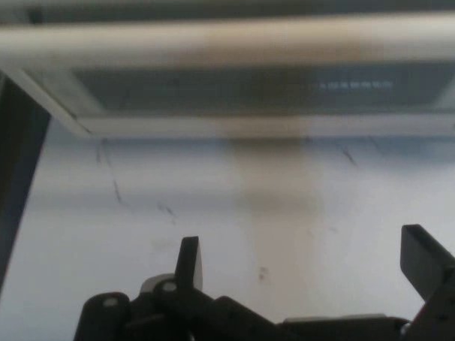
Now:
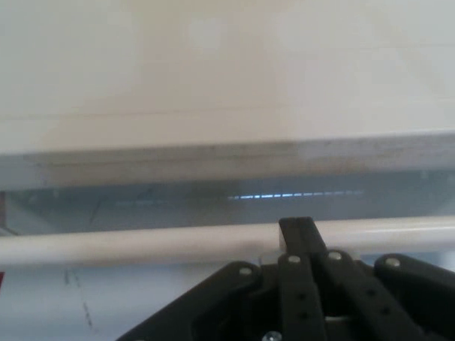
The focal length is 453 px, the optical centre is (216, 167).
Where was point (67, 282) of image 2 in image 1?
[98, 162]
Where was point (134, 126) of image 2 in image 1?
out of view
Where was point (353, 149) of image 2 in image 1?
out of view
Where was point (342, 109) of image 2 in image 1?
out of view
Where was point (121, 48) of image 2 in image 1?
out of view
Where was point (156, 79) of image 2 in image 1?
out of view
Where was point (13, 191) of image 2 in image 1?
[32, 8]
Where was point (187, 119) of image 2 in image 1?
out of view
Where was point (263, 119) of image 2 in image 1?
out of view
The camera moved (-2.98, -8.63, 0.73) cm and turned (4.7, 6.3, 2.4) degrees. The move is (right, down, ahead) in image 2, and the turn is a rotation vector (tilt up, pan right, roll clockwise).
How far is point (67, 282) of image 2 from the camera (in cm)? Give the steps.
Match in image 1: (98, 162)
Lens distortion: small
With the camera's turn undone = (98, 162) rotated by (-4.7, -6.3, -2.4) degrees = (43, 206)
Disparity in y = 206 - 282 = -76 px
Pixels from centre = 206 - 167 = 39 px
Depth = (focal length × move down - pixels from centre × move ahead) / disparity = (453 × (-8.63) - 39 × 0.73) / (-76) = (-3909.39 - 28.47) / (-76) = -3937.86 / (-76) = 51.8 cm
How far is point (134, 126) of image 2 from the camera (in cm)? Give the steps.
Match in image 1: out of view, so can't triangulate
Depth ≈ 24.5 cm
